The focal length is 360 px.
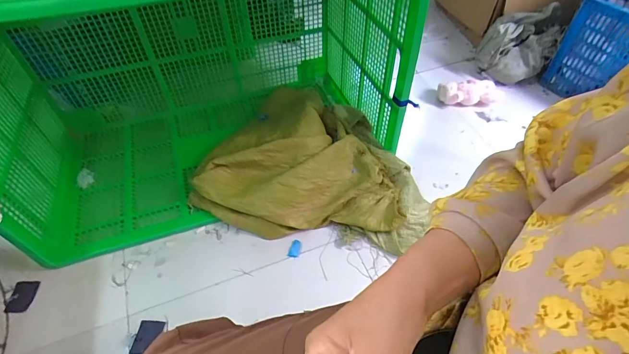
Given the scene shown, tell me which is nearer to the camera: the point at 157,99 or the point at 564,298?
the point at 564,298

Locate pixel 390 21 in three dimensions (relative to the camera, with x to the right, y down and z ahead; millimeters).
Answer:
(196, -402, 928)

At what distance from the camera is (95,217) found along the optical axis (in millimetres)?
1076

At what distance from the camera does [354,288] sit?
3.101 feet

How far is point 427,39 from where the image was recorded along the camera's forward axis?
1.74 metres

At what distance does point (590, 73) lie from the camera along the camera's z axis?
128.4cm

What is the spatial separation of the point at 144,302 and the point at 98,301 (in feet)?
0.43

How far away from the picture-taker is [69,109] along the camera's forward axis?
4.057ft

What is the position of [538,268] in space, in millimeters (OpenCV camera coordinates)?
(143, 59, 230)

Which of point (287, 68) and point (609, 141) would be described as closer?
point (609, 141)

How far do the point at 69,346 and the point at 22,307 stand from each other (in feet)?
0.59

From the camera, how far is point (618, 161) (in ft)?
0.71

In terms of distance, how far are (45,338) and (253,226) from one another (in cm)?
56.7

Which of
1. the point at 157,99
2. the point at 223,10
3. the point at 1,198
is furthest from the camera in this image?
the point at 157,99

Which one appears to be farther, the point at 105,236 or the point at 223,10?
the point at 223,10

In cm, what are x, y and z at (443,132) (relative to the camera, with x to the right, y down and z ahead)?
(46.4, -15.8, 129.2)

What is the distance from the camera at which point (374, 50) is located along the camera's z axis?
3.385ft

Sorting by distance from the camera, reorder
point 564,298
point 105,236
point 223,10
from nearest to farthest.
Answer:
point 564,298 < point 105,236 < point 223,10

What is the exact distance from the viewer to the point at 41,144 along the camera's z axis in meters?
1.09

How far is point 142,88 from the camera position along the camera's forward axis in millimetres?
1264

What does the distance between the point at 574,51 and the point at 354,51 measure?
826mm

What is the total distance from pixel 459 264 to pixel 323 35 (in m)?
1.21

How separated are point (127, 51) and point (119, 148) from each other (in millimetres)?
332
